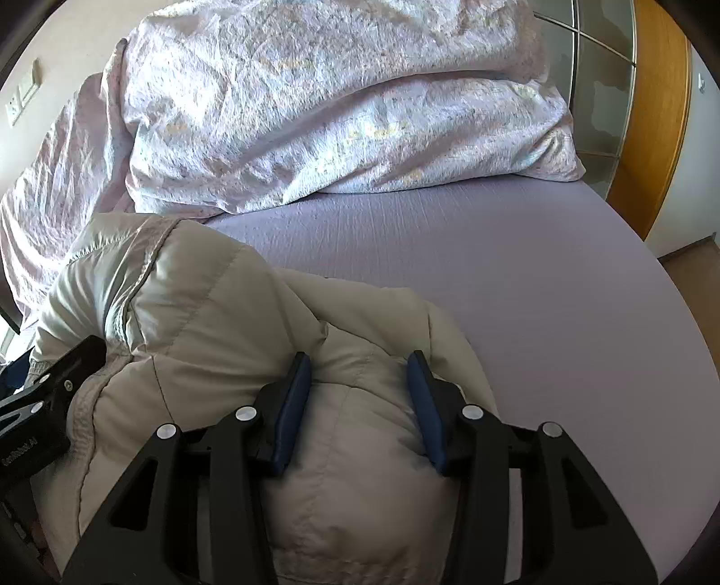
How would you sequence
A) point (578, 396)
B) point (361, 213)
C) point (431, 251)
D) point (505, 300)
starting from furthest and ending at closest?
point (361, 213) → point (431, 251) → point (505, 300) → point (578, 396)

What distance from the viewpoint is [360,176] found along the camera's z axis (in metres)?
0.257

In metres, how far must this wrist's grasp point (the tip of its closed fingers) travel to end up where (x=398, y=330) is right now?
0.026

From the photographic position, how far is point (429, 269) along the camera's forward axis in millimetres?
201

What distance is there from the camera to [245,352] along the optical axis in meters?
0.100

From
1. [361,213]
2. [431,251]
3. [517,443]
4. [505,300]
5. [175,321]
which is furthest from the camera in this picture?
[361,213]

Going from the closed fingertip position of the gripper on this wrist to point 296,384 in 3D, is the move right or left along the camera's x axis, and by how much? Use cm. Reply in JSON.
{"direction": "left", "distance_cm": 2.3}

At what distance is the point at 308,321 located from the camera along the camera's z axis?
0.122 metres

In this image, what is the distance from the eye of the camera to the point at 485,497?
0.043 metres

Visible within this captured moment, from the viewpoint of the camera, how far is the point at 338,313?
0.128 metres

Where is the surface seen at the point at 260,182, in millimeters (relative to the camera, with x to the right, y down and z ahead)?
(-107, -120, 271)

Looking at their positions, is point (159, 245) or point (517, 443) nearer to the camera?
point (517, 443)

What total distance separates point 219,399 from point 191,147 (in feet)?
0.885

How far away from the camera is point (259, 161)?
261mm

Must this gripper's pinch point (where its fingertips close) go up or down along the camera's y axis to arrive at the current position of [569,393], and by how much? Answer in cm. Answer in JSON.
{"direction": "down", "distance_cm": 2.4}

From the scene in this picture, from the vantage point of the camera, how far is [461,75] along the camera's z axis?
0.698 feet

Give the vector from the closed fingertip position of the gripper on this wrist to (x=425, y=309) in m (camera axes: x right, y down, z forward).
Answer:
(0.031, -0.028, 0.002)

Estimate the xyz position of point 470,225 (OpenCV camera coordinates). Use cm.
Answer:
(9.9, -5.9, 22.6)

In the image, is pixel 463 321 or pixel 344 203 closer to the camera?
pixel 463 321

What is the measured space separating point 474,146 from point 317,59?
0.179 metres

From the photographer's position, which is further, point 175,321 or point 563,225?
point 563,225

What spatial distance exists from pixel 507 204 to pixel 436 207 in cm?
7.8

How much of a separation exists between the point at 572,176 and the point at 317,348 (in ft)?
1.202

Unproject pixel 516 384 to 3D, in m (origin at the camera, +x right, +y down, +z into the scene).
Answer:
(0.090, 0.053, 0.135)

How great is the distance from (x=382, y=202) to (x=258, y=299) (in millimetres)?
189

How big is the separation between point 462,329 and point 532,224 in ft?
0.467

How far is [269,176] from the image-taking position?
27.0 centimetres
